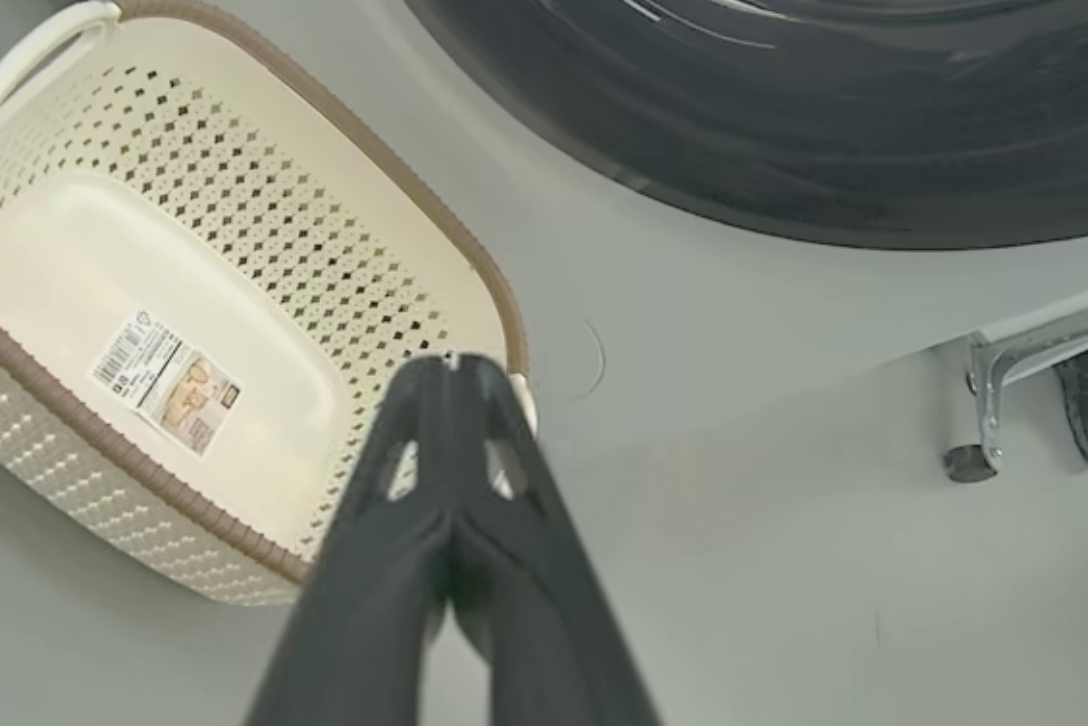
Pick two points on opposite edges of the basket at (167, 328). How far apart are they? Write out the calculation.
Physical size ≈ 24.7 cm
Opposite edges: (26, 484), (355, 122)
Apparent size = √((355 - 26)² + (484 - 122)²) = 489 px
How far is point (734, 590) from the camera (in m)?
0.814
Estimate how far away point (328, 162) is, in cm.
53.7
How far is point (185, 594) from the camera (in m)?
0.502
